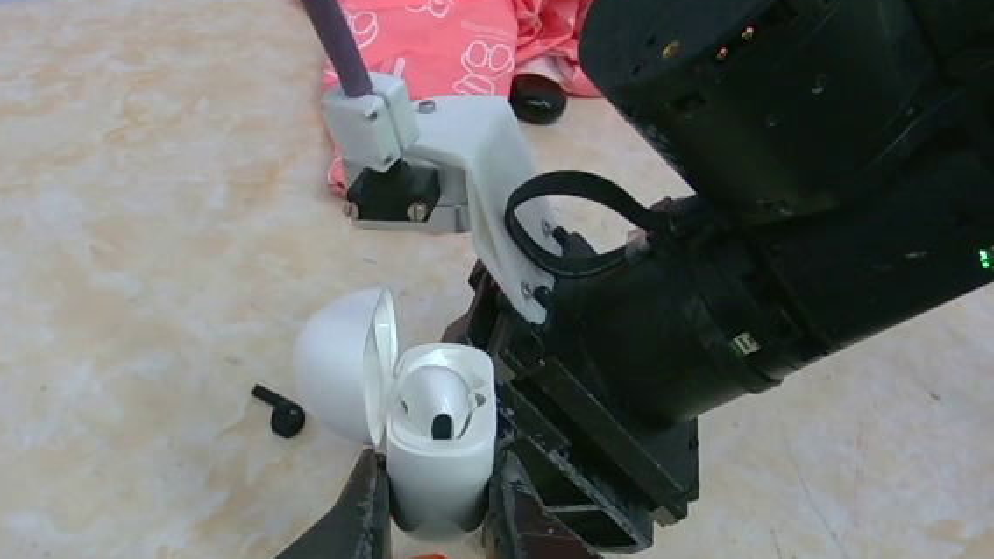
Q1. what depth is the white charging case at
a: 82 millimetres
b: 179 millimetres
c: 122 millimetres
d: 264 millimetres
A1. c

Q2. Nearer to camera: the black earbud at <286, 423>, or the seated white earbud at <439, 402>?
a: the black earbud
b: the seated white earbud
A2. b

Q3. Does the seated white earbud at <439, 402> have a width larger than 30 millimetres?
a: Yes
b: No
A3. b

